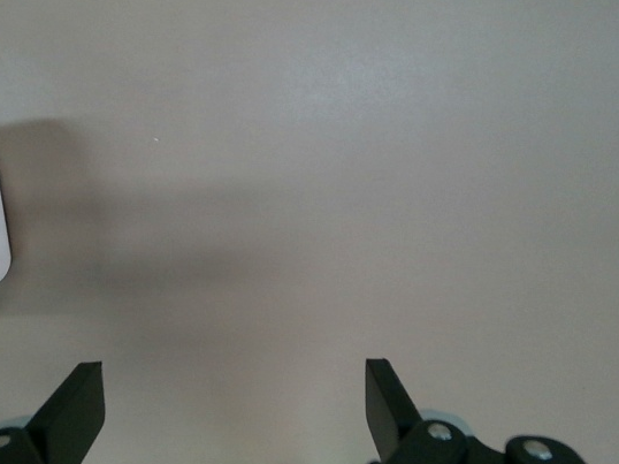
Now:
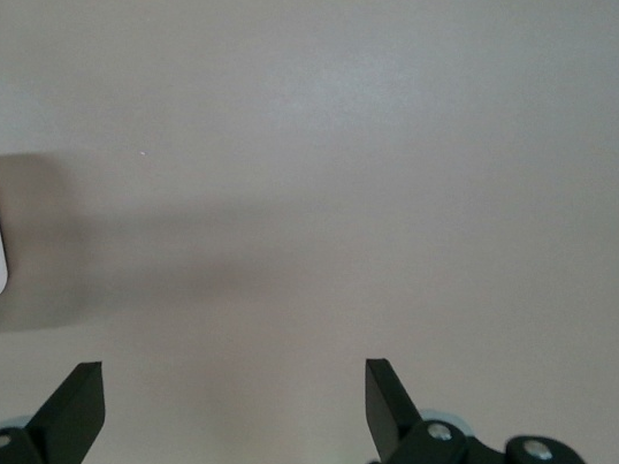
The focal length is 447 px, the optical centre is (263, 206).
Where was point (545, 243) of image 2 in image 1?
[564, 249]
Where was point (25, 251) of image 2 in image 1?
[31, 235]
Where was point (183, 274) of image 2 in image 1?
[193, 265]
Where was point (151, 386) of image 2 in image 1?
[155, 377]
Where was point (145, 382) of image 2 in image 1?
[149, 373]
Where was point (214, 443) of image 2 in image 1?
[217, 436]
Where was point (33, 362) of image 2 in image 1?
[35, 348]
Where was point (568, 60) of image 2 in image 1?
[602, 61]
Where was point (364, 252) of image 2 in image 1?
[379, 250]
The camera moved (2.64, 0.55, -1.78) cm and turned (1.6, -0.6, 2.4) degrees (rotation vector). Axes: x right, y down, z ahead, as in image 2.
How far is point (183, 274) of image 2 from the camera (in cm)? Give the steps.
Match in image 1: (193, 265)
Lens distortion: small
With the camera's turn undone = (193, 265) rotated by (-1.6, 0.6, -2.4) degrees = (200, 280)
Shift in x = 200 - 183 = 17 px
Pixels from centre = 200 - 263 = -63 px
Depth = (focal length * move right - pixels from centre * move ahead) / shift = (447 * 2.64 - (-63) * (-1.78)) / 17 = (1180.08 - 112.14) / 17 = 1067.94 / 17 = 62.8 cm
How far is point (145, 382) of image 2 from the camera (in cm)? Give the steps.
Match in image 1: (149, 373)
Lens distortion: small
With the camera's turn undone = (149, 373) rotated by (-1.6, 0.6, -2.4) degrees = (160, 392)
Shift in x = 160 - 145 = 15 px
Pixels from centre = 160 - 263 = -103 px
Depth = (focal length * move right - pixels from centre * move ahead) / shift = (447 * 2.64 - (-103) * (-1.78)) / 15 = (1180.08 - 183.34) / 15 = 996.74 / 15 = 66.4 cm
